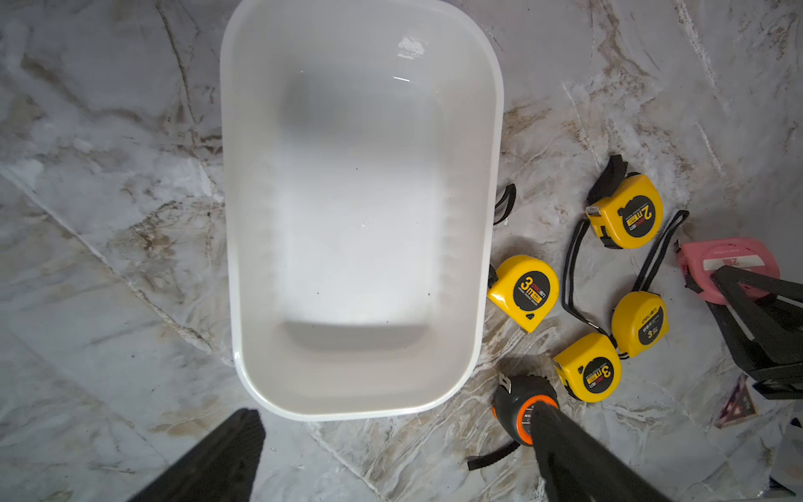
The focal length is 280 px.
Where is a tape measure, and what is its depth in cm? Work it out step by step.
Position in the image: (625, 206)
Edge pixels: (593, 185), (655, 234)
Apparent span = √((655 − 593)² + (234 − 185)²) = 79 px
Real span ≈ 6.9 cm
Distance = focal length × real span ÷ apparent span = 280 × 6.9 ÷ 79 = 24.5 cm
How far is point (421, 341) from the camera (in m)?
0.255
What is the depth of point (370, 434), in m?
0.270
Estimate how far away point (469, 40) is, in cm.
16.8
